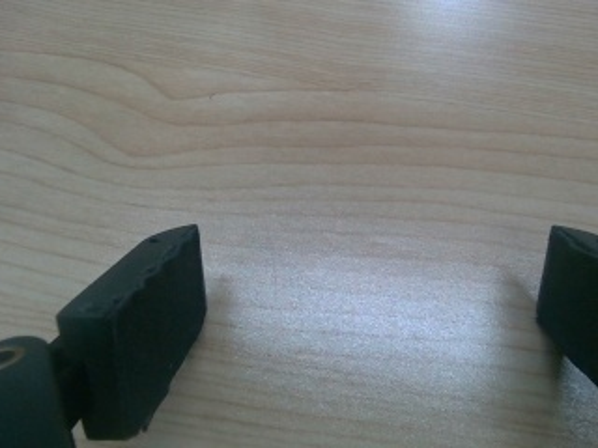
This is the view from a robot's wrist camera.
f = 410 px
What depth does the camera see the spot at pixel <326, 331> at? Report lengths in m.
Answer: 0.099 m
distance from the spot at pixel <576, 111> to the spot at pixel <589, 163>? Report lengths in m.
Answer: 0.021 m
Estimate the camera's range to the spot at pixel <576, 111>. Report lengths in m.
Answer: 0.125 m
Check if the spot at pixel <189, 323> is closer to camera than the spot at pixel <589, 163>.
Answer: yes
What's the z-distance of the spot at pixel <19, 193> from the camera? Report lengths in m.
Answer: 0.126 m
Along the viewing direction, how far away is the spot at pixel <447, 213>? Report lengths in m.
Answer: 0.112 m
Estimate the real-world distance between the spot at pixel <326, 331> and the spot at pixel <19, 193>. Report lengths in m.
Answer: 0.099 m
